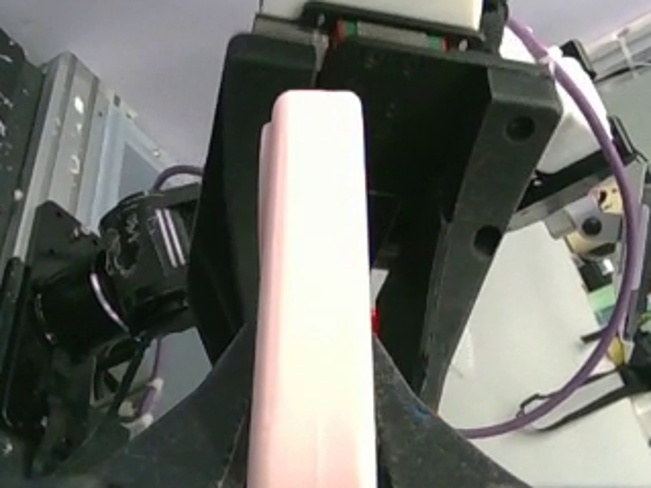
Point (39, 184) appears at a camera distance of six hundred twenty-eight millimetres.
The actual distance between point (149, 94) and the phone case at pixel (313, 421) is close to seven hundred fifty-four millimetres.
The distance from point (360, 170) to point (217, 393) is thirty-five millimetres.
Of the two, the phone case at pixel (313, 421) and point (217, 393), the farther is point (217, 393).
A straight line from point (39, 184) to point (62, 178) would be thirty-two millimetres long.
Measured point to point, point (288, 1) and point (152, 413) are four hundred seventy-nine millimetres apart.
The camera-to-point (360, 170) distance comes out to one hundred millimetres.
